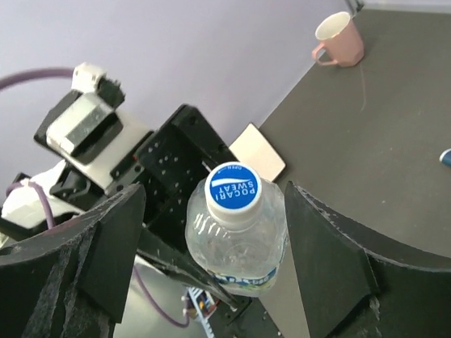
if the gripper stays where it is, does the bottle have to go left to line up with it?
Yep.
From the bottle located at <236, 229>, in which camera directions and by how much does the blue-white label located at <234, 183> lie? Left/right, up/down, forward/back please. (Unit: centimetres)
Left by 0.1 cm, then up by 2.6 cm, then back by 0.9 cm.
